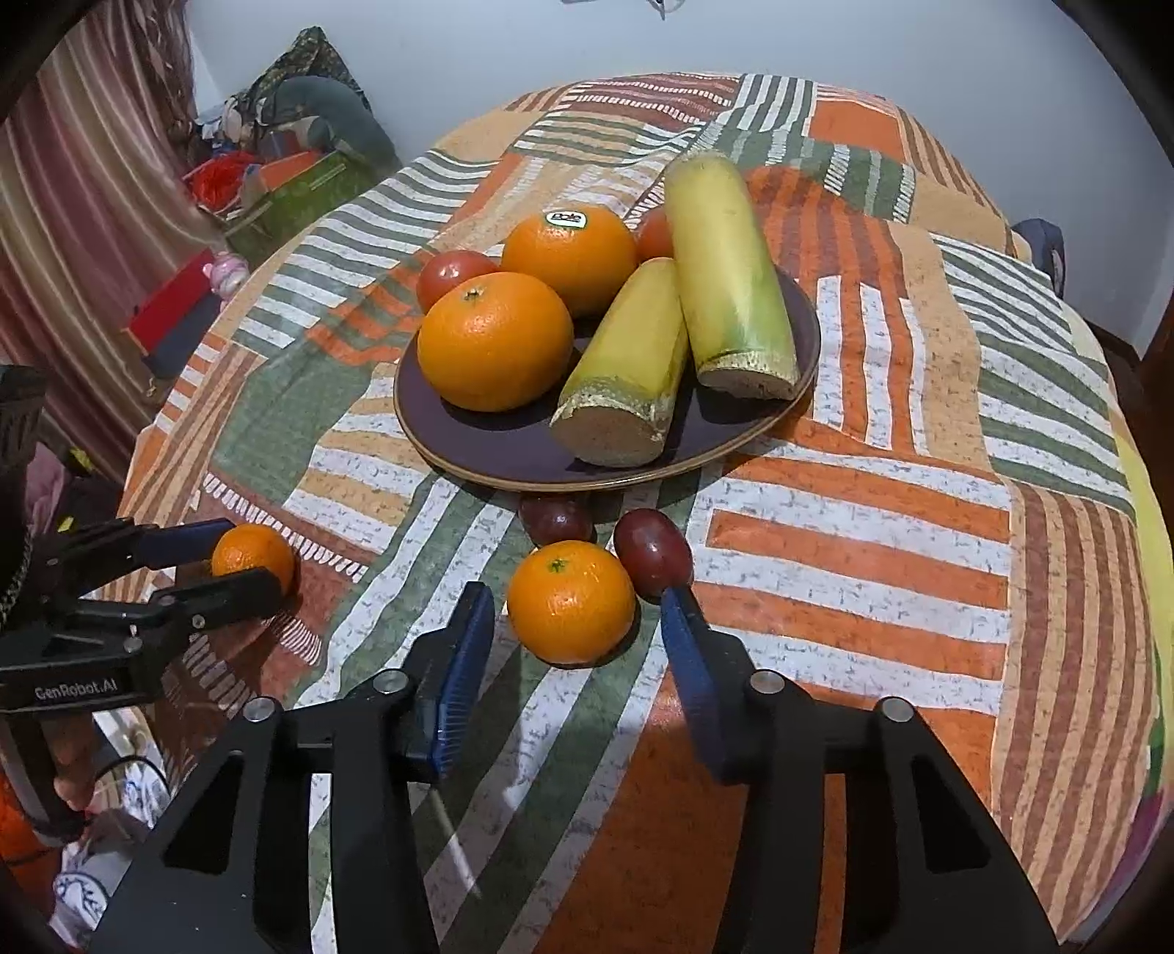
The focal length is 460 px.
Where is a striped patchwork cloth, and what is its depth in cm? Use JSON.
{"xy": [947, 538], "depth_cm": 11.2}
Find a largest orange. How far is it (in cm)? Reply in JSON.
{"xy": [495, 343], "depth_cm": 15.5}
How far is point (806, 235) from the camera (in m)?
0.22
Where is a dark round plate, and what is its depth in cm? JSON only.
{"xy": [511, 452], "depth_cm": 16.1}
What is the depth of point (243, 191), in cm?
91.7
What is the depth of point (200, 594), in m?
0.11
